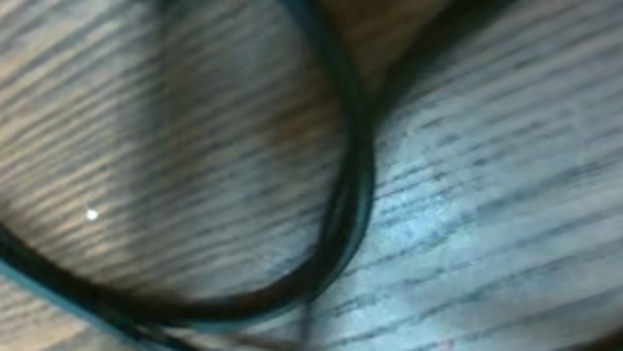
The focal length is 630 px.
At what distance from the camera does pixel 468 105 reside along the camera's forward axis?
10.0 centimetres

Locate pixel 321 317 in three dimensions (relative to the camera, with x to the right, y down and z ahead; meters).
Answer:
(0.002, 0.028, 0.124)

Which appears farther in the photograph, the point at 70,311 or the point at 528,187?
the point at 70,311

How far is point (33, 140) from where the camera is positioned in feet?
0.349

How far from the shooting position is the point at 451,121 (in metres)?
0.101

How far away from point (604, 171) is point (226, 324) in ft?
0.240

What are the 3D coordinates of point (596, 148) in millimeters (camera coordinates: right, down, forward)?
(43, -4, 103)

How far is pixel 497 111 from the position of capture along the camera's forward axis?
100 mm

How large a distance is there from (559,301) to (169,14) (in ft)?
0.276

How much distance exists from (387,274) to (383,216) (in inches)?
0.50

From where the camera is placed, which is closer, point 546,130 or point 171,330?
point 546,130

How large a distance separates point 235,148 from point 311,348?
4.8cm

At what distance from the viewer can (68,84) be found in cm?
10.1

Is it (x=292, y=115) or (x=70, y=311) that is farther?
(x=70, y=311)

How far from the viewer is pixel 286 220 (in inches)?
4.43

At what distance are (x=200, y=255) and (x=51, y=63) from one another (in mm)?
44

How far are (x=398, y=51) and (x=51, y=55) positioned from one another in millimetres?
54

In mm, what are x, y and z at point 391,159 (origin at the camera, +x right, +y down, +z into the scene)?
(12, -2, 105)

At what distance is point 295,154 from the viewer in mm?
106

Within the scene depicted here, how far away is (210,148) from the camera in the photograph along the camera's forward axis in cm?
10.6

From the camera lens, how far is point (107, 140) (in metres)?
0.106
